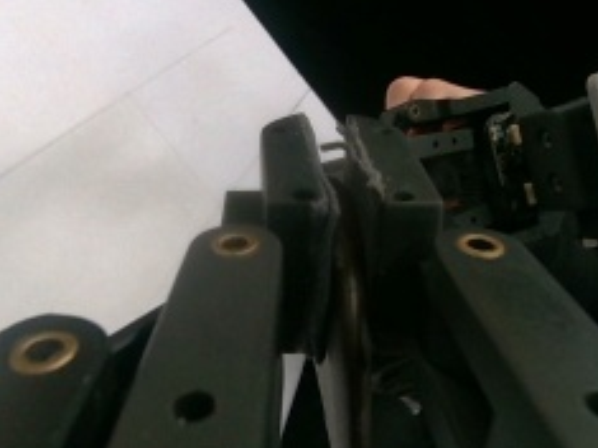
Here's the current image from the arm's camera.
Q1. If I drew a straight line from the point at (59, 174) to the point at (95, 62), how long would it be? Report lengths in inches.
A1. Approximately 3.7 in

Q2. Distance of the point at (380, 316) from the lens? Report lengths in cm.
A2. Approximately 9.2 cm

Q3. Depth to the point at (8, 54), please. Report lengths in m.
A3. Approximately 0.281 m

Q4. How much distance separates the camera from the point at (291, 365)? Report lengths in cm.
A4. Approximately 35.3 cm

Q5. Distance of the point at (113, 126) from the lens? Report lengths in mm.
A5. Approximately 319 mm

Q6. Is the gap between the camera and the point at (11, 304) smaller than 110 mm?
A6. No

